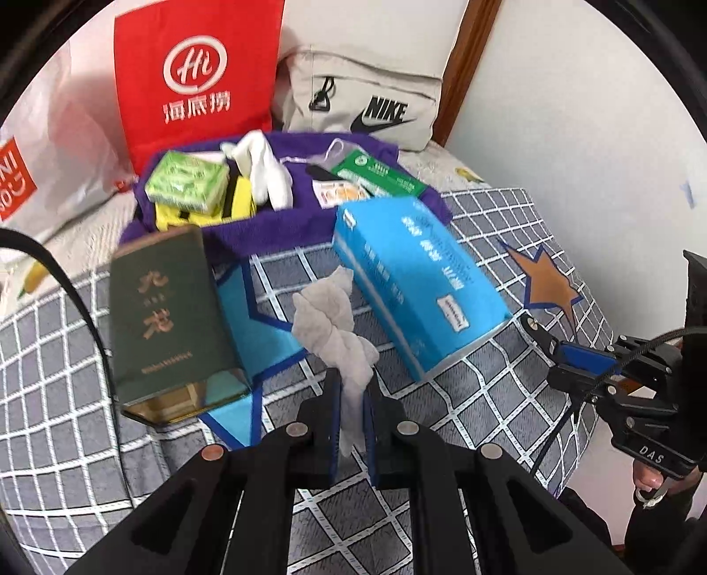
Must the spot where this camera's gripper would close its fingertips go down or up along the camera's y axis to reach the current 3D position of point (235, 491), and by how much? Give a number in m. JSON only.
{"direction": "down", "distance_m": 0.020}

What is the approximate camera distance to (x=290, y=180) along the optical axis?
0.914 ft

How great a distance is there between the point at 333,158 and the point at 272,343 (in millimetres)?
288

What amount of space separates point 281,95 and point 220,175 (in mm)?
240

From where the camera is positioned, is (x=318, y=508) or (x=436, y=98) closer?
(x=318, y=508)

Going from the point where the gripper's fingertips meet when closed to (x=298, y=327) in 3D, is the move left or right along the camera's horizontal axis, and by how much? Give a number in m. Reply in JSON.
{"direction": "left", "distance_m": 0.024}

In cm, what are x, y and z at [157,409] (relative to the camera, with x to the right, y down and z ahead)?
(-11.0, 5.9, 11.9)

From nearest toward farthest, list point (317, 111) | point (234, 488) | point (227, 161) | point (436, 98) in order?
point (234, 488) < point (227, 161) < point (317, 111) < point (436, 98)

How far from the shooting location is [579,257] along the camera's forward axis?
0.47m

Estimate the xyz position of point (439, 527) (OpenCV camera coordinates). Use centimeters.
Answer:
(1.9, 4.8, 4.2)

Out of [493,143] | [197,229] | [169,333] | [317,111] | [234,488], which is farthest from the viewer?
[493,143]

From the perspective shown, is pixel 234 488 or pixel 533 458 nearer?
pixel 234 488

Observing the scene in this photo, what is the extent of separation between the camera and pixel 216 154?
27.2 cm

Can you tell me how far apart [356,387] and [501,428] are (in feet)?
0.57

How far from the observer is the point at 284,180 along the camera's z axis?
234 millimetres

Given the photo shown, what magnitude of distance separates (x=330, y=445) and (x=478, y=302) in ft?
0.52

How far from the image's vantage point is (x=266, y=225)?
220mm

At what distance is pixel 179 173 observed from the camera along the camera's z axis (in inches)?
7.67

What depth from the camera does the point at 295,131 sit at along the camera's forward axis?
0.36m

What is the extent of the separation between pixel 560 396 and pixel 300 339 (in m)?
0.27

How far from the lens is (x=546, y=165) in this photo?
0.45 metres

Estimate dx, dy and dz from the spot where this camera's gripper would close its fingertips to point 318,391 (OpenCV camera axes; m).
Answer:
(-0.022, 0.025, 0.057)

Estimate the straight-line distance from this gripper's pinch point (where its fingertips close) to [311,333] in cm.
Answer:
2.9

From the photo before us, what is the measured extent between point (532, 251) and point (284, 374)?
41.7cm

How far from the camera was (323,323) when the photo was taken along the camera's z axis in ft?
0.41

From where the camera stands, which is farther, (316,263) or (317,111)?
(317,111)

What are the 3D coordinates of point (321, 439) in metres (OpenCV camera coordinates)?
(-0.009, 0.041, 0.077)
